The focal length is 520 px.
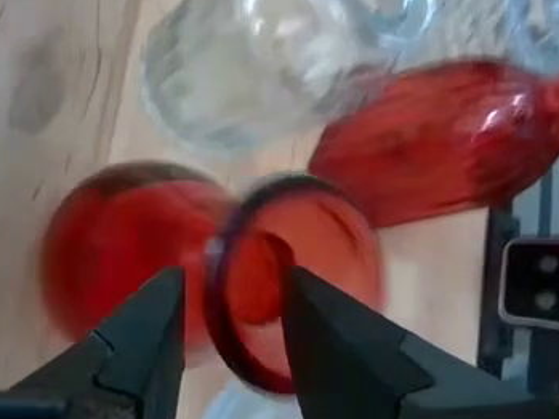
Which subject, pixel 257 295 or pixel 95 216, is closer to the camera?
pixel 257 295

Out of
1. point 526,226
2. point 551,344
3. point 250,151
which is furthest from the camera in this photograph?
point 526,226

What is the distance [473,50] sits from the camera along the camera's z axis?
217mm

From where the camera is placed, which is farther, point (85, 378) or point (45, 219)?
point (45, 219)

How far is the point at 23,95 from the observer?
168mm

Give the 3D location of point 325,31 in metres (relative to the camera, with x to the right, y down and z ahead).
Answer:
(0.011, -0.045, 0.133)

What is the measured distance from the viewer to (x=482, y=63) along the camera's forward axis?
0.204m

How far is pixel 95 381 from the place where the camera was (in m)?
0.058

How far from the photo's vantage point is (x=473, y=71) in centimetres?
20.4

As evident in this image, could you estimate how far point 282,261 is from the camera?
0.107 metres

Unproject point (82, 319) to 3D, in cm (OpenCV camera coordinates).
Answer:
(-5.5, 3.1, 13.8)

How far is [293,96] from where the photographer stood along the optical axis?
0.149m

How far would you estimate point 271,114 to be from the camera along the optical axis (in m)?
0.161

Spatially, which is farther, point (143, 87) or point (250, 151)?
point (250, 151)

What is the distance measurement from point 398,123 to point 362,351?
0.513ft

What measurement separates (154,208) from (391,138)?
116mm

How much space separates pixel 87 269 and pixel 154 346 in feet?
0.246

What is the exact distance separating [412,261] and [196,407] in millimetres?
134

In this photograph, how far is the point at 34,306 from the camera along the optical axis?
0.166 meters

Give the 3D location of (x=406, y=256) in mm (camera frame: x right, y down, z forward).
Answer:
(62, 23, 273)

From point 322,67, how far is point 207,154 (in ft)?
0.274

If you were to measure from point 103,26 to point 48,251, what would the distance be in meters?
0.090

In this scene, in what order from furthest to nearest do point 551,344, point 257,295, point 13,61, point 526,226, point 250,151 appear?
1. point 526,226
2. point 551,344
3. point 250,151
4. point 13,61
5. point 257,295
